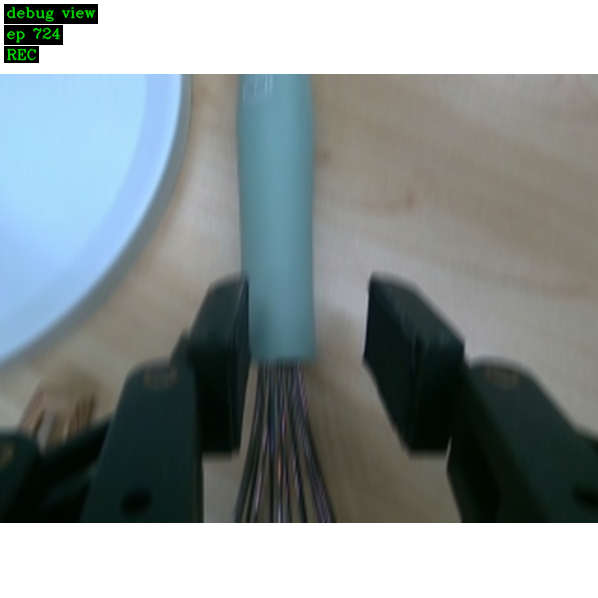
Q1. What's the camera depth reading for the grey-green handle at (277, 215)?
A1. Roughly 0.101 metres

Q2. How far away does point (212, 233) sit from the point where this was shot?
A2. Roughly 0.140 metres

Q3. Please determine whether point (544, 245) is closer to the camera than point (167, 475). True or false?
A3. False

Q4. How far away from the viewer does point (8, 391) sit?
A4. Roughly 0.132 metres

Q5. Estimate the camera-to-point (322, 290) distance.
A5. Roughly 0.138 metres

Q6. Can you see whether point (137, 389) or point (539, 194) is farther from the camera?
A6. Point (539, 194)

